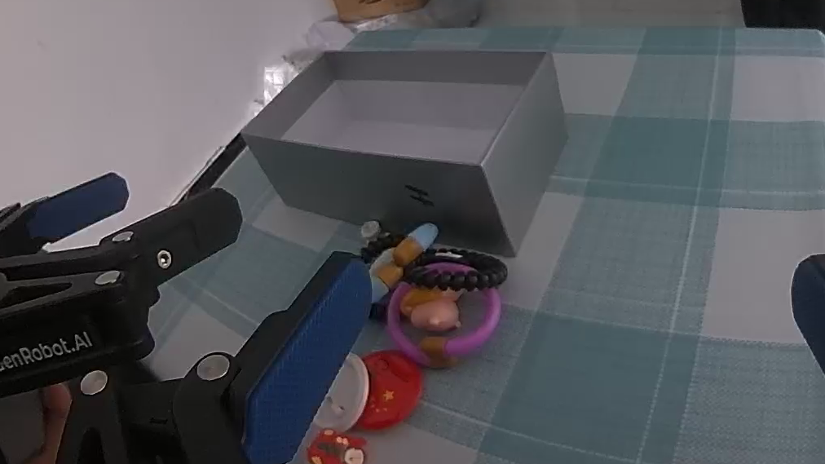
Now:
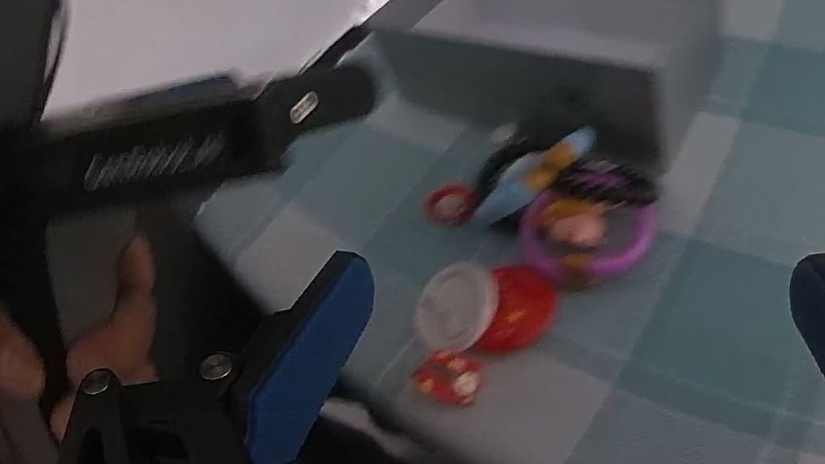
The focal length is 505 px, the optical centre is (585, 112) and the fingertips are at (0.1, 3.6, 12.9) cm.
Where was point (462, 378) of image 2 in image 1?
[349, 452]
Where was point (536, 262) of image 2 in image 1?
[402, 346]
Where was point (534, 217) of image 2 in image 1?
[395, 306]
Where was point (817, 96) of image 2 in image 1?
[658, 163]
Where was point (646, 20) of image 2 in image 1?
[487, 111]
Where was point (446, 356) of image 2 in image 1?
[332, 434]
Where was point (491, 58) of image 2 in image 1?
[346, 164]
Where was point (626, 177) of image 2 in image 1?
[473, 263]
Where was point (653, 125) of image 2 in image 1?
[495, 212]
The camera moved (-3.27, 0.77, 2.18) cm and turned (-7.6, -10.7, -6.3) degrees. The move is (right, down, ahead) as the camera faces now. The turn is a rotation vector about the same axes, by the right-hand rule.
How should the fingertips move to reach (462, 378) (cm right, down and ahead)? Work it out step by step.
Match in image 1: (349, 452)
Lens distortion: too large to triangulate
Depth ≈ 16.7 cm
Right of the camera ≈ -4.7 cm
Down from the camera ≈ 10.0 cm
From the fingertips = (right, down, depth) - fingertips = (-4.7, 10.0, 16.7) - (0.1, 3.6, 12.9) = (-4.8, 6.4, 3.8) cm
Would the fingertips close on that exact spot? no
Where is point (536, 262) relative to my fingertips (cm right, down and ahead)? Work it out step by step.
Match in image 1: (402, 346)
Lens distortion: too large to triangulate
Depth ≈ 20.1 cm
Right of the camera ≈ -2.0 cm
Down from the camera ≈ 6.2 cm
From the fingertips = (right, down, depth) - fingertips = (-2.0, 6.2, 20.1) - (0.1, 3.6, 12.9) = (-2.1, 2.6, 7.2) cm
Would the fingertips close on that exact spot? no
